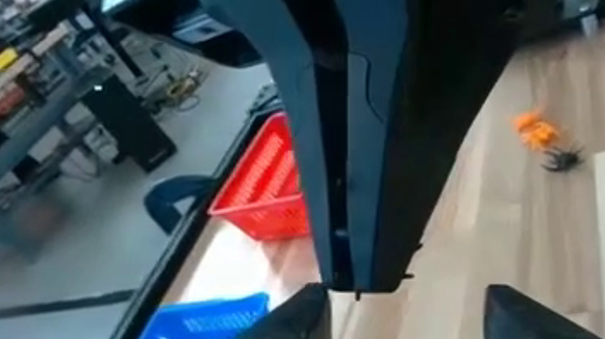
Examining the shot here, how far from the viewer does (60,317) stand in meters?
2.601

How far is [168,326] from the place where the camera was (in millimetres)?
433

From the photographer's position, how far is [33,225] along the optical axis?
378.8 centimetres

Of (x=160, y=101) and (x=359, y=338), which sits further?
(x=160, y=101)

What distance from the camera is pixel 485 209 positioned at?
41.2 centimetres

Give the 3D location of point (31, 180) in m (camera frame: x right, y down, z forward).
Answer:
(-1.717, 0.082, 3.752)

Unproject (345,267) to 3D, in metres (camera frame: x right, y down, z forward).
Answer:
(0.010, 0.022, 0.123)

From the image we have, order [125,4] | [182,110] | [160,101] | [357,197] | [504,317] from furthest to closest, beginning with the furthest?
[160,101]
[182,110]
[125,4]
[357,197]
[504,317]

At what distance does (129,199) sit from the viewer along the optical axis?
3288mm

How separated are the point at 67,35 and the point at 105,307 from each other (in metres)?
2.154

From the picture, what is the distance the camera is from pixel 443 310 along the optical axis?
359 mm

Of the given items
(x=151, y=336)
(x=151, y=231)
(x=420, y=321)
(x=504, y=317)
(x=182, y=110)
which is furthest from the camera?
(x=182, y=110)

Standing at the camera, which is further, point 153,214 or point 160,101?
point 160,101

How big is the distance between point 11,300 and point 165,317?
3.051 m

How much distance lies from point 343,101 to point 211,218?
53.1 cm

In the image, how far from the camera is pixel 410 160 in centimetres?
12.0

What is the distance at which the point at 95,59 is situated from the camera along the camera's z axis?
4.021 m

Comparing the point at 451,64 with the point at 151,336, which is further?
the point at 151,336

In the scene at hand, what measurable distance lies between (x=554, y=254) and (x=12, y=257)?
377.3 cm

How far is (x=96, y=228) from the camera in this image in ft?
10.515

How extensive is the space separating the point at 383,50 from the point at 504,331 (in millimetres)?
60

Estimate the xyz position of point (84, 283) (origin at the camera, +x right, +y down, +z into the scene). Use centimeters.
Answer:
(-104.0, 55.5, 276.0)

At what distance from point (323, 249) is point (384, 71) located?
4.1cm
